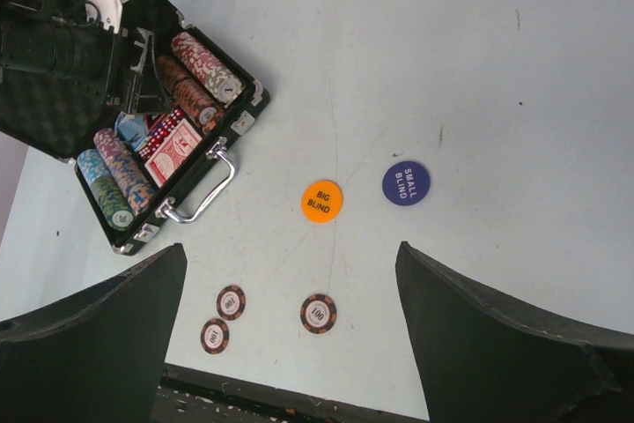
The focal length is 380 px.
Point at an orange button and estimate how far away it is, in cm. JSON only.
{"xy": [321, 201], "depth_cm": 42.7}
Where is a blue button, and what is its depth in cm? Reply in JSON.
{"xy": [406, 183], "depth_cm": 38.8}
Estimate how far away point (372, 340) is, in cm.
36.5
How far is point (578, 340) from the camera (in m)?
0.06
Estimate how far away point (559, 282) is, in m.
0.31
